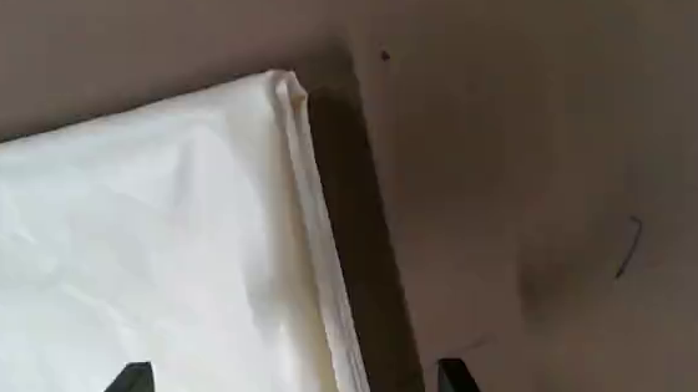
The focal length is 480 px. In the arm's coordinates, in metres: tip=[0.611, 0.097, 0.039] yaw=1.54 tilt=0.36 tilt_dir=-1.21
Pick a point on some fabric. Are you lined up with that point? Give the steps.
Fabric: at (157, 233)
Going straight down, the gripper lands at: (325, 327)
Gap right in the picture ≈ -0.075 m
Gap up in the picture ≈ 0.028 m
Picture right, in the arm's axes = (cos(yaw), sin(yaw)) = (cos(1.54), sin(1.54)) = (0.031, 1.000)
Picture up, in the arm's axes = (-sin(yaw), cos(yaw)) = (-1.000, 0.031)
Move = gap right × picture right + gap up × picture up = -0.075 × (0.031, 1.000) + 0.028 × (-1.000, 0.031) = (-0.030, -0.074) m
Goal = tip + move = (0.611, 0.097) + (-0.030, -0.074) = (0.581, 0.023) m
Length of the move = √((-0.030)² + (-0.074)²) = 0.080 m
Lined up (within 0.02 m)? 0.080 ≥ 0.02, so no
